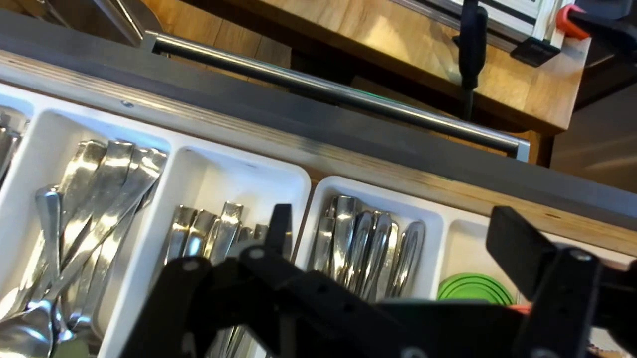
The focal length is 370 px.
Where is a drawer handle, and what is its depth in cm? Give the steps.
Location: (338, 92)
Opposite edges: (143, 37), (528, 151)
Span in the image = sqrt((528 - 143)**2 + (151 - 37)**2) = 402 px
Physical span ~ 32.9 cm
Distance from the camera = focal length * physical span / span in the image = 370 * 32.9 / 402 = 30.3 cm
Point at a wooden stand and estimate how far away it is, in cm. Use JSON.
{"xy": [522, 84], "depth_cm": 43.0}
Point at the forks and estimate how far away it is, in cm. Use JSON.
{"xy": [351, 238], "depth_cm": 34.3}
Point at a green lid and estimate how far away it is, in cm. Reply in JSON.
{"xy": [475, 288], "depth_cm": 35.9}
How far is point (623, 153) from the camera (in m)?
0.941
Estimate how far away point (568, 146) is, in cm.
111.4
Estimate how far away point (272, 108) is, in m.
0.258
